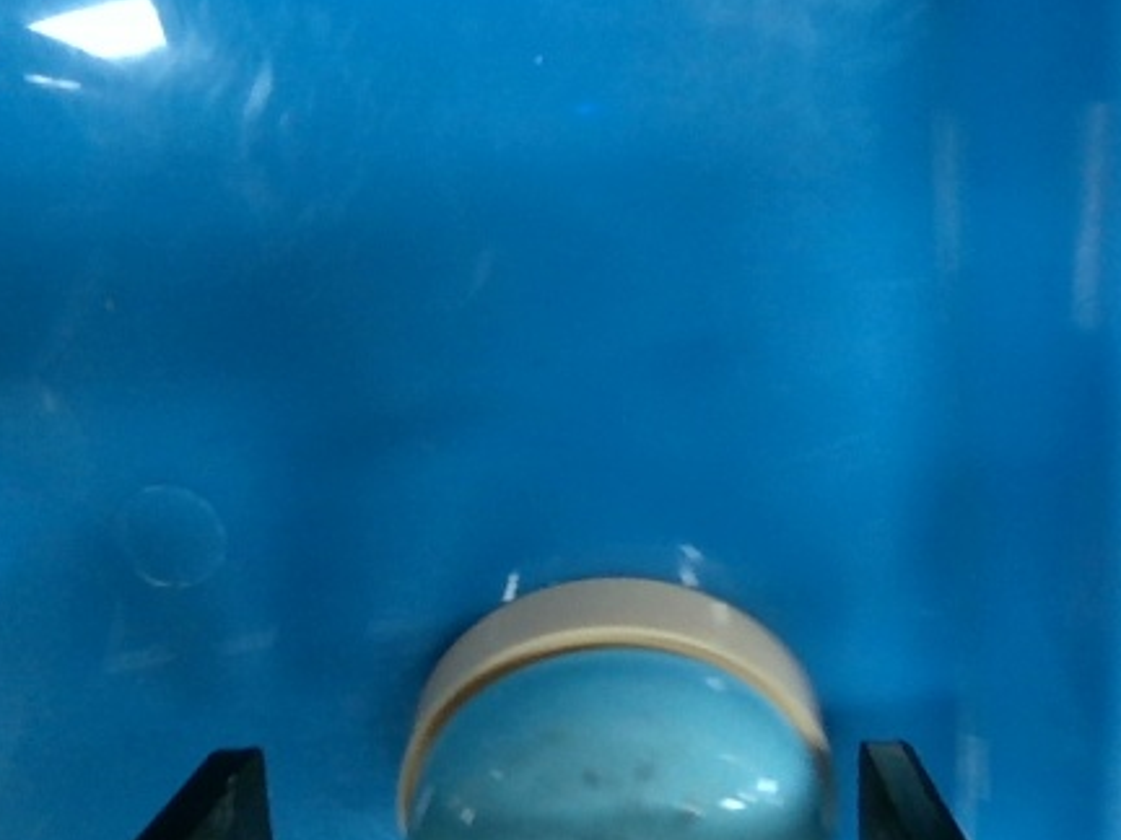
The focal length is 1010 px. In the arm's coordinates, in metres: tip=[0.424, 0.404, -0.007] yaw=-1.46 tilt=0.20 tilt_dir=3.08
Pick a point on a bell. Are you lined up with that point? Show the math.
Bell: at (616, 771)
Going straight down, the gripper lands at: (562, 763)
Error right in the picture: about 0.011 m
Error up in the picture: about 0.023 m
Picture right, in the arm's axes = (cos(yaw), sin(yaw)) = (cos(-1.46), sin(-1.46)) = (0.111, -0.994)
Picture up, in the arm's axes = (-sin(yaw), cos(yaw)) = (0.994, 0.111)
Move = error right * picture right + error up * picture up = 0.011 * (0.111, -0.994) + 0.023 * (0.994, 0.111) = (0.024, -0.008) m
Target = tip + move = (0.424, 0.404) + (0.024, -0.008) = (0.448, 0.396) m
Length of the move = sqrt(0.024^2 + (-0.008)^2) = 0.025 m
Lined up (within 0.02 m)? 0.025 >= 0.02, so no
